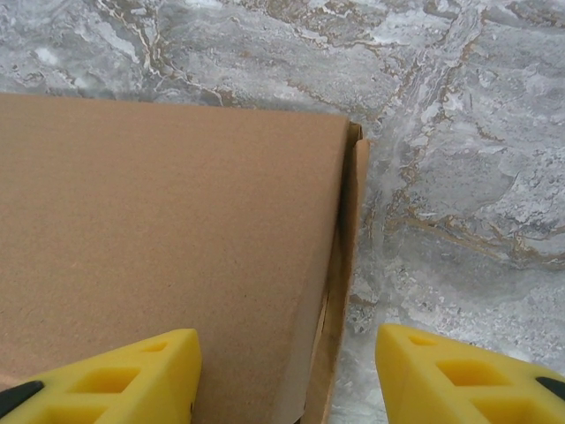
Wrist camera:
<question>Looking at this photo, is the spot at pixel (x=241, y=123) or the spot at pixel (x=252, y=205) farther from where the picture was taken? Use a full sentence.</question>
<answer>Out of the spot at pixel (x=241, y=123) and the spot at pixel (x=252, y=205), the one further from the camera is the spot at pixel (x=241, y=123).</answer>
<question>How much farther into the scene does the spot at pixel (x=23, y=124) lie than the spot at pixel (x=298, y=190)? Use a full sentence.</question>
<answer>In this image, the spot at pixel (x=23, y=124) is behind the spot at pixel (x=298, y=190) by roughly 0.037 m.</answer>
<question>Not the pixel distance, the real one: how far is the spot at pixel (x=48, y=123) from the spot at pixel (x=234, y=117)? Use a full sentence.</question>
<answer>As the crow flies, the spot at pixel (x=48, y=123) to the spot at pixel (x=234, y=117) is 0.103 m.</answer>
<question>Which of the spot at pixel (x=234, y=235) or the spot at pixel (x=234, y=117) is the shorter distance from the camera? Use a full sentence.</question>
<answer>Checking the spot at pixel (x=234, y=235) against the spot at pixel (x=234, y=117), the one with less depth is the spot at pixel (x=234, y=235).</answer>
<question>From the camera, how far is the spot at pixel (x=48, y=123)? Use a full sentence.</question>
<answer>The estimated depth of the spot at pixel (x=48, y=123) from the camera is 0.186 m.</answer>
